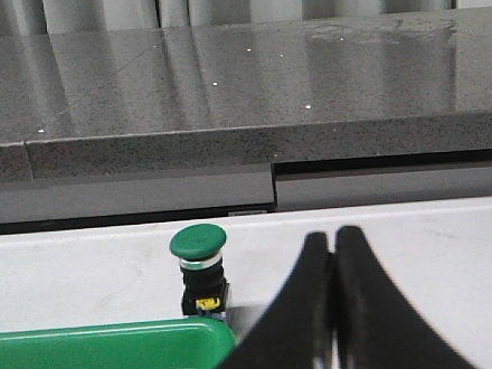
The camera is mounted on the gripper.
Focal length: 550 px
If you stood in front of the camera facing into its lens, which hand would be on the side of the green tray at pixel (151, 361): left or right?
right
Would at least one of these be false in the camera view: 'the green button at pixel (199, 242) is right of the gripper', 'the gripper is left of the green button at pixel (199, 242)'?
yes
